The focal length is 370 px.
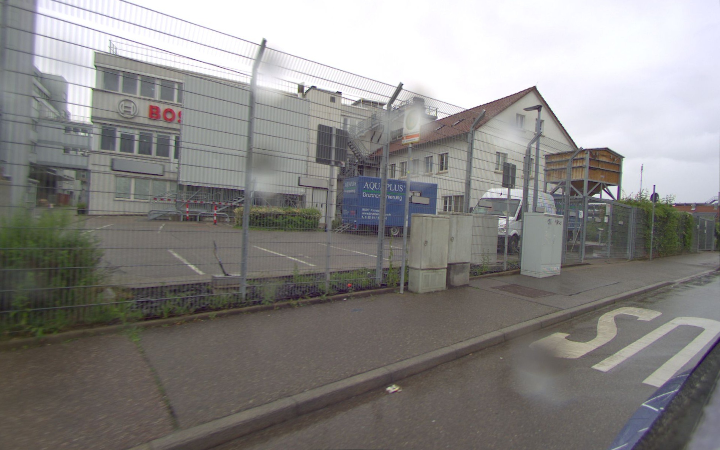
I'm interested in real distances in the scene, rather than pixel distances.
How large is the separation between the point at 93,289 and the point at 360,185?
14351 millimetres

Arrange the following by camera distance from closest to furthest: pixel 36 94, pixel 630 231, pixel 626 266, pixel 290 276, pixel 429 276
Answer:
pixel 36 94 < pixel 290 276 < pixel 429 276 < pixel 626 266 < pixel 630 231

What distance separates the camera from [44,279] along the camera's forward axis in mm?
4034

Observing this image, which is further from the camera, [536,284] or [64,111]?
[536,284]

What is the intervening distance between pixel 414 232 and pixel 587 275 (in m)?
5.61

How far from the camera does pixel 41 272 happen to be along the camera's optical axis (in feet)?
13.0

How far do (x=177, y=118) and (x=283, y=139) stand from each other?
144cm

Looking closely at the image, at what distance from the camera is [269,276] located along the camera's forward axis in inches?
233

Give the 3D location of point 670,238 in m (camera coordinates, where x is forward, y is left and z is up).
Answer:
(18.20, -15.44, -0.84)

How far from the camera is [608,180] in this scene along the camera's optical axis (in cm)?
1932

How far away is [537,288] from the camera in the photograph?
9203 mm

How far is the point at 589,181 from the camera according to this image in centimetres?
1840

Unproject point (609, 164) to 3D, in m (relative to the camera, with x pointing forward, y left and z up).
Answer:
(19.38, -13.25, 2.82)

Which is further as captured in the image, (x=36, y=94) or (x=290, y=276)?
(x=290, y=276)

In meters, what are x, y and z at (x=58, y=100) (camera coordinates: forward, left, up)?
(3.83, 3.06, 1.19)

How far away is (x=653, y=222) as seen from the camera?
16.2 metres

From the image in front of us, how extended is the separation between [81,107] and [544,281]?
9000 millimetres

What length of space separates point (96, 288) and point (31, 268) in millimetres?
720

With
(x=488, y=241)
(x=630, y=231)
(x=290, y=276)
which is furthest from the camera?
(x=630, y=231)

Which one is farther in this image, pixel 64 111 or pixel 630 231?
pixel 630 231

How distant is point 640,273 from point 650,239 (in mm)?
7846

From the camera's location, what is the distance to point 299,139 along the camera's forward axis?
215 inches

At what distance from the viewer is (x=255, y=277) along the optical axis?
5.88 m
